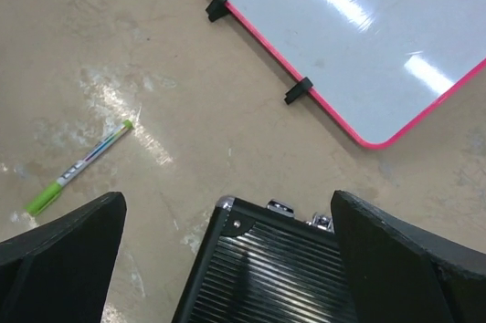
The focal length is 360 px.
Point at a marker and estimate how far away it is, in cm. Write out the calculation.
Pixel: (42, 201)
Edge pixels: (28, 213), (131, 122)
Size in the image = √((131 - 28)² + (213 - 122)²) = 137 px
Real size ≈ 14.2 cm
Distance = focal length × real size / size in the image = 360 × 14.2 / 137 = 37.3 cm
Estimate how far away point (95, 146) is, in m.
0.397
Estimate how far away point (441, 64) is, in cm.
35.2
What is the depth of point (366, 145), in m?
0.382
